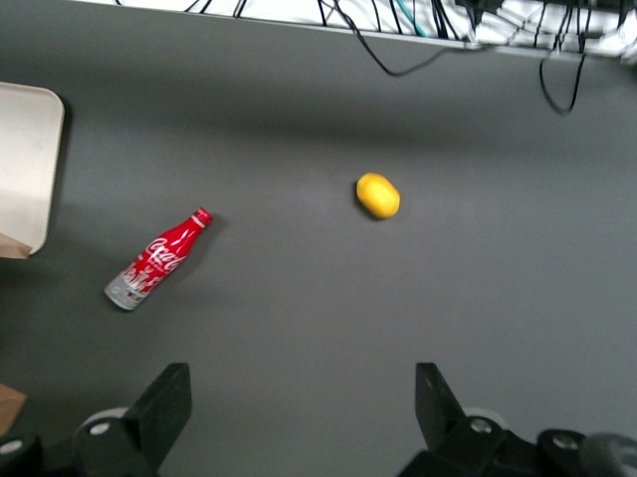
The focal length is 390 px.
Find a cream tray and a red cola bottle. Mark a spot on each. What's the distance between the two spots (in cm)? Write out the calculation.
Cream tray: at (25, 158), depth ~ 60.9 cm
Red cola bottle: at (156, 259), depth ~ 57.2 cm
Gap in the image plane ~ 27.9 cm
Depth gap = 60.9 - 57.2 = 3.7 cm
Distance = sqrt(gap in the image plane**2 + depth gap**2) = sqrt(27.9**2 + 3.7**2) = 28.1 cm
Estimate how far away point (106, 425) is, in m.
0.10
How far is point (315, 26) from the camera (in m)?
0.67
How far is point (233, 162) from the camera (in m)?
0.65
